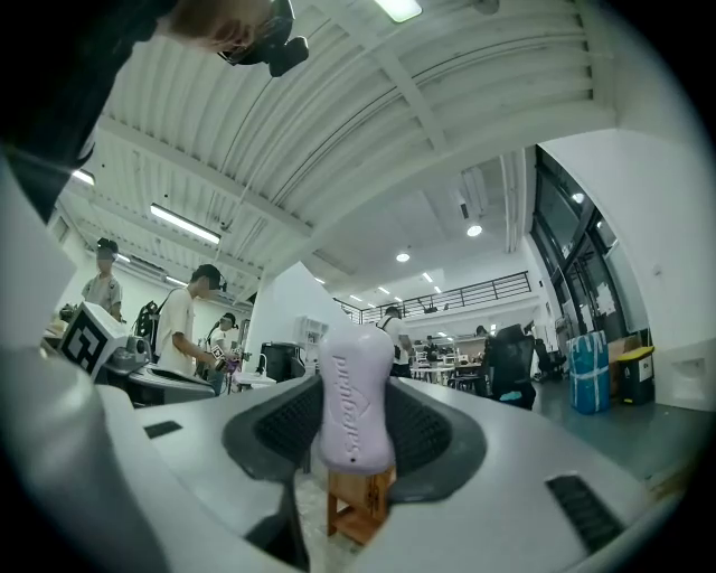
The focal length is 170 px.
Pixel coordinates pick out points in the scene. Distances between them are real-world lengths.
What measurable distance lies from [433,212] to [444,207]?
14.35 inches

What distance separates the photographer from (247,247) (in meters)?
2.58

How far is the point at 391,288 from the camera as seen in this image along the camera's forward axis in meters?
7.47

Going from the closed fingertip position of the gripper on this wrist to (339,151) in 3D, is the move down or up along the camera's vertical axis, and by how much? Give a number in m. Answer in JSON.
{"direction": "up", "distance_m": 1.296}

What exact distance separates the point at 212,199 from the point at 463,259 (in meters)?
7.00

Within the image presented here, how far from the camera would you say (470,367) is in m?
2.70

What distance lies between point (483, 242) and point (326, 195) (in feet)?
19.92

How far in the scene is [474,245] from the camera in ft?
17.84

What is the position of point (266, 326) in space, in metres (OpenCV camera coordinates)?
(-1.702, 0.660, 2.891)

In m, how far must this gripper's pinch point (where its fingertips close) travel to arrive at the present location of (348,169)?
1.80

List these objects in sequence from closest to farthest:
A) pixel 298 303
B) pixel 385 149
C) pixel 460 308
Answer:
pixel 385 149 < pixel 298 303 < pixel 460 308

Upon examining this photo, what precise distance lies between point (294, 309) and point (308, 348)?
101.3cm

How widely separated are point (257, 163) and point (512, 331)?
3.00 meters

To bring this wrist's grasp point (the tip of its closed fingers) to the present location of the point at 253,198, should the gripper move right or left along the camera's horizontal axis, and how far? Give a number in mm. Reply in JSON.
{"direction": "left", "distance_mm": 1176}

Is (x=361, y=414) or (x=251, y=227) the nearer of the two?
(x=361, y=414)

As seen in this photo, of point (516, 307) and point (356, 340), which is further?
point (516, 307)

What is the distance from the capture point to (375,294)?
7460 millimetres

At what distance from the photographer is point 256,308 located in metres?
2.73

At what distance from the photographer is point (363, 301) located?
750.8 cm

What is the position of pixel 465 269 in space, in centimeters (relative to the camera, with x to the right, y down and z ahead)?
(397.0, -79.7, 563.5)

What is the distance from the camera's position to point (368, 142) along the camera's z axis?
1.18m

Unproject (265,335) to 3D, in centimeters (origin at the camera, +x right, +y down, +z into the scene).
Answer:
(-169.6, 81.3, 282.2)

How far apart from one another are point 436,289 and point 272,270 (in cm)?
568.4

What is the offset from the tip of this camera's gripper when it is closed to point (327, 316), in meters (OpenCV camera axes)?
(-0.855, 0.650, 4.482)

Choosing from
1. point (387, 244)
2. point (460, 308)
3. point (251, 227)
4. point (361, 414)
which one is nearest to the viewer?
point (361, 414)

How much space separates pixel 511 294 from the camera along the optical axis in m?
4.36

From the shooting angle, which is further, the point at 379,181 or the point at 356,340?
the point at 379,181
